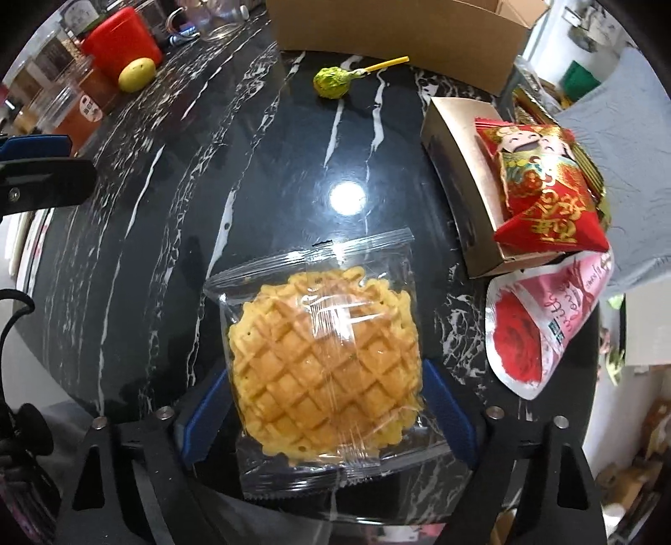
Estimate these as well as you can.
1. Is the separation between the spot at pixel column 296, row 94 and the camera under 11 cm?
no
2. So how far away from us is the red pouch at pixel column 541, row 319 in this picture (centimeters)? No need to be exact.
about 10 cm
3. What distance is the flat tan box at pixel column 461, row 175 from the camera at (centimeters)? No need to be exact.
about 10 cm
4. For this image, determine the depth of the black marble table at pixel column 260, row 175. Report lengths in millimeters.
about 147 mm
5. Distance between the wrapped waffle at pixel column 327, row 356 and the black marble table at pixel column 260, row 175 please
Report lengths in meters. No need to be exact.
about 0.12 m
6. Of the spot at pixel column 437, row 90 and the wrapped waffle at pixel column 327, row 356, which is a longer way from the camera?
the spot at pixel column 437, row 90
